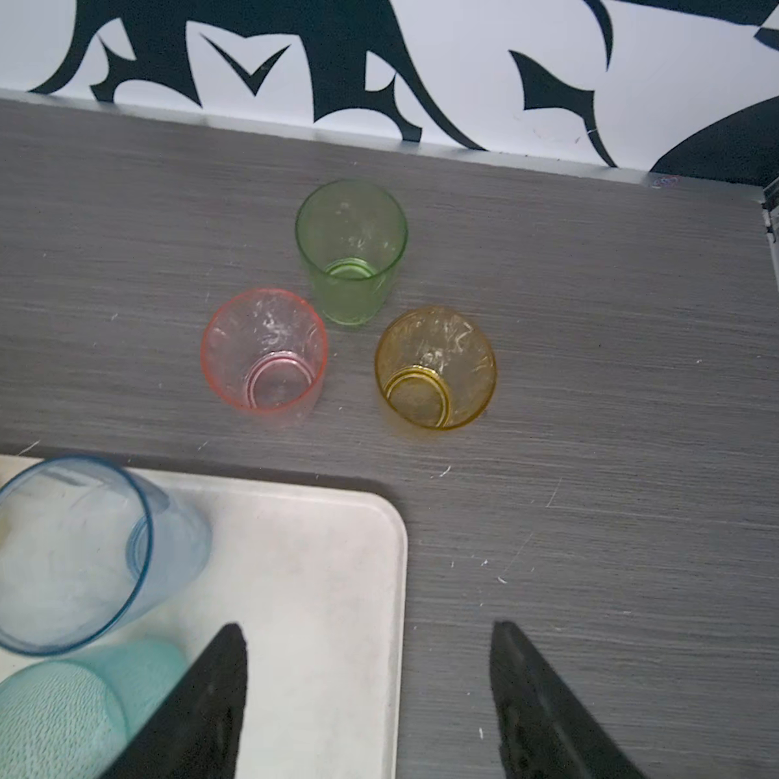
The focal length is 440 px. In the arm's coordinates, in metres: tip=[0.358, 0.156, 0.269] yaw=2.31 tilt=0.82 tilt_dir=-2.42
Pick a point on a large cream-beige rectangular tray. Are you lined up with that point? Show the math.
Large cream-beige rectangular tray: at (313, 539)
Going straight down, the gripper lands at: (376, 585)
Offset right in the image ≈ -0.050 m
Offset up in the image ≈ 0.032 m
Image right, in the arm's axes = (cos(yaw), sin(yaw)) = (cos(2.31), sin(2.31)) = (-0.674, 0.739)
Image up, in the arm's axes = (-sin(yaw), cos(yaw)) = (-0.739, -0.674)
Move = offset right · image right + offset up · image up = -0.050 · (-0.674, 0.739) + 0.032 · (-0.739, -0.674) = (0.010, -0.059) m
Goal = tip + move = (0.358, 0.156) + (0.010, -0.059) = (0.368, 0.097) m
Distance to move = √(0.010² + (-0.059)²) = 0.060 m
Lined up (within 0.02 m)? 0.060 ≥ 0.02, so no
